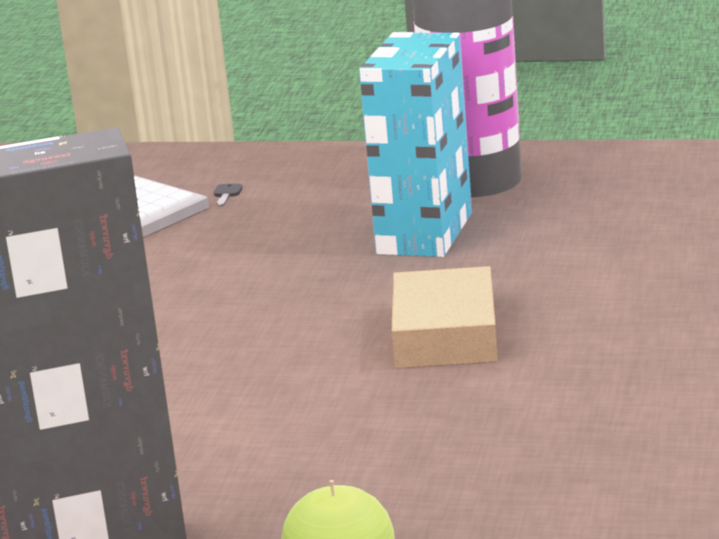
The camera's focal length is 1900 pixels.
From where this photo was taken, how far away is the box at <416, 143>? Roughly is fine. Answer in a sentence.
Its depth is about 1.6 m.
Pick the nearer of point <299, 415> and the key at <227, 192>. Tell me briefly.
Looks like point <299, 415>.
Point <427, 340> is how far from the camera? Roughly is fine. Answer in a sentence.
Point <427, 340> sits about 1.4 m away.
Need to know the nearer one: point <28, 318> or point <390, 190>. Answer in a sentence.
Point <28, 318> is closest.
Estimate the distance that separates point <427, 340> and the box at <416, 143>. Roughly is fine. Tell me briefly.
Around 0.2 m.
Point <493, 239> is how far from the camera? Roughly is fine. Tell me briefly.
Roughly 1.6 m.
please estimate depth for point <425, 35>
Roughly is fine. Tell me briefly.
1.6 m from the camera.
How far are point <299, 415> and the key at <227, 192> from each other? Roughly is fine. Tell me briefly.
~0.4 m
